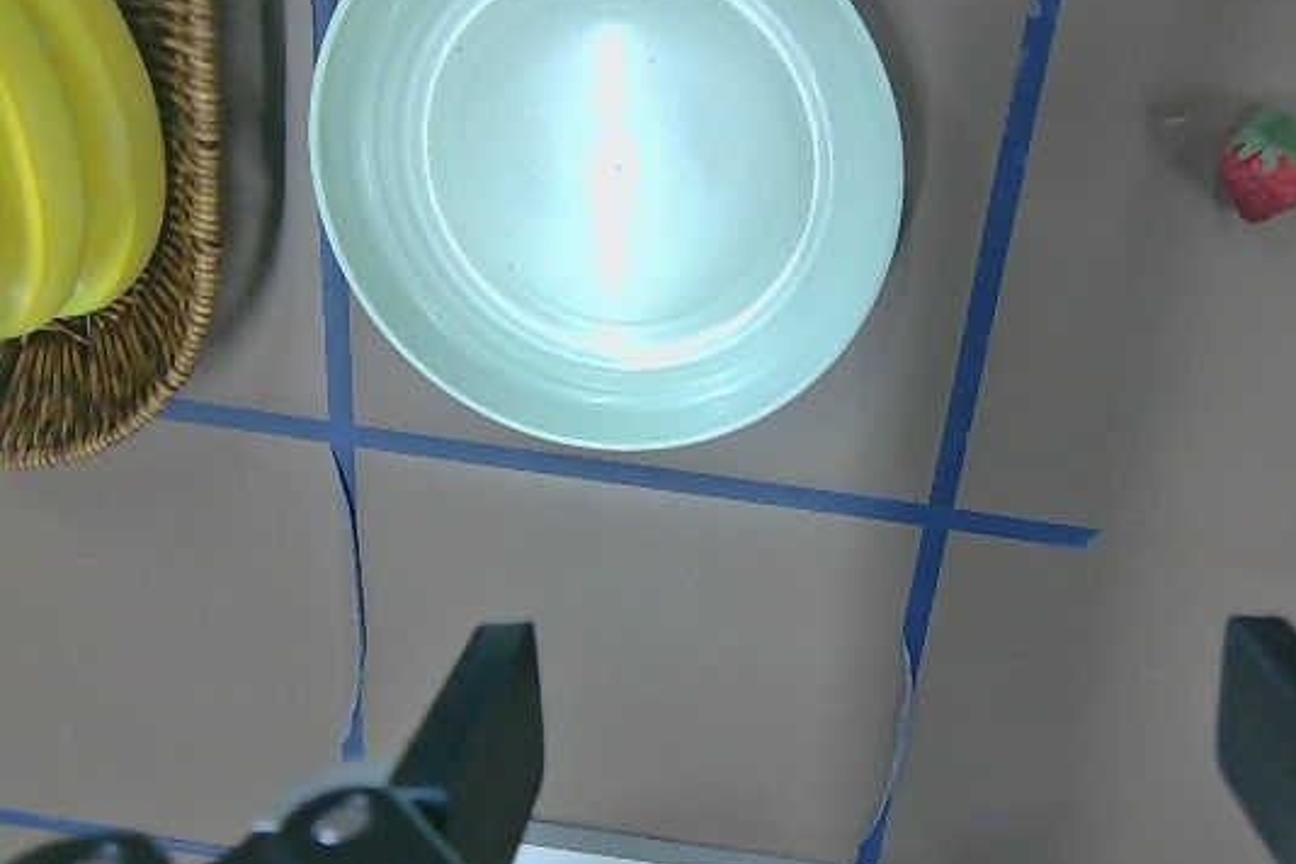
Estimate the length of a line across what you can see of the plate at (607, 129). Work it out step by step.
Real span ≈ 19.4 cm
Edge pixels: (314, 152), (901, 152)
Span in pixels = 901 - 314 = 587 px
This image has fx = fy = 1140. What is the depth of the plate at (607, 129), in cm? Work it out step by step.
Depth = focal length · real span / span in pixels = 1140 · 19.4 / 587 = 37.7 cm
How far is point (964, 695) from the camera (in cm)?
47.6
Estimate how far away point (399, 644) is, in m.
0.49
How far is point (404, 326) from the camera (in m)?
0.40
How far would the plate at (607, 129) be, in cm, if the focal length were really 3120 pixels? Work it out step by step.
Depth = focal length · real span / span in pixels = 3120 · 19.4 / 587 = 103.1 cm
